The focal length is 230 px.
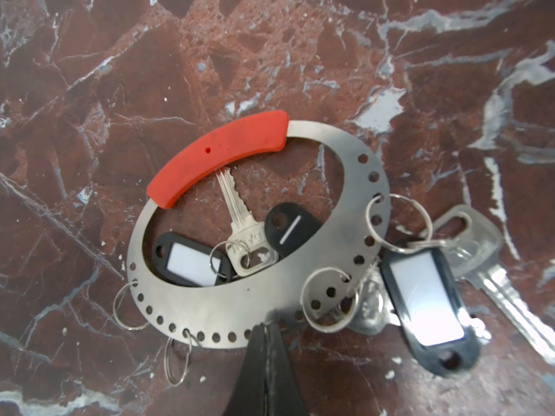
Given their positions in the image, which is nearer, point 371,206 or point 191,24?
point 371,206

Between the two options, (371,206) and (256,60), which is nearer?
(371,206)

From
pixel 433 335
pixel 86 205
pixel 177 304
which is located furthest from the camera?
pixel 86 205

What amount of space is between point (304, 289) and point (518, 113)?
100 mm

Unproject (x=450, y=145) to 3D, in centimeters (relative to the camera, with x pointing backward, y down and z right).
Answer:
(-9.4, -2.3, 6.7)

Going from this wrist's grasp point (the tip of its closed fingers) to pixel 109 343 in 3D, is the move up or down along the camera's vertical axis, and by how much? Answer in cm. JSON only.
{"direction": "down", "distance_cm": 2.2}

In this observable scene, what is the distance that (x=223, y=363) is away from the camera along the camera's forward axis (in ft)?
0.364

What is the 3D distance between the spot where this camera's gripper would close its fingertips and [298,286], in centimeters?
2.5

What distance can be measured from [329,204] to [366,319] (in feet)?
0.153

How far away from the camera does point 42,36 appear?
164 millimetres

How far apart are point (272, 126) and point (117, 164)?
0.329ft

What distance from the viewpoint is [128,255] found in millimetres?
126

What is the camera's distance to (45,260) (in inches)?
5.76

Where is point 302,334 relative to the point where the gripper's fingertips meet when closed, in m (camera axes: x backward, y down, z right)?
(-0.009, 0.001, 0.016)

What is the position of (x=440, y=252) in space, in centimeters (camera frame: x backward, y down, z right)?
(-8.9, 1.5, 6.0)

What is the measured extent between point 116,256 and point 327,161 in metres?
0.128

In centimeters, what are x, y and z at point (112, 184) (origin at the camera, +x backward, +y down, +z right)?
(-13.7, -1.3, -10.0)

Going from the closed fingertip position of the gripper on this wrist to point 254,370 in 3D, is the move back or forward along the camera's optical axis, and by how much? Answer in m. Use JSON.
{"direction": "back", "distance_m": 0.024}

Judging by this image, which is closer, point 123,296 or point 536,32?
point 536,32

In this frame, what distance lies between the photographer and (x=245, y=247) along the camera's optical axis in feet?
0.362

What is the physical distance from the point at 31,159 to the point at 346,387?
0.770 feet

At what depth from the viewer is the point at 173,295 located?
0.375 ft

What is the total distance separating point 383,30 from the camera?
0.340 ft

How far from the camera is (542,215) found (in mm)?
86

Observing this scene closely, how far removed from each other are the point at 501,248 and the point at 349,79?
85mm

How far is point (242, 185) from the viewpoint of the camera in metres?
0.115

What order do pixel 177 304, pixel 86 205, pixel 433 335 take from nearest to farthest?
pixel 433 335 < pixel 177 304 < pixel 86 205
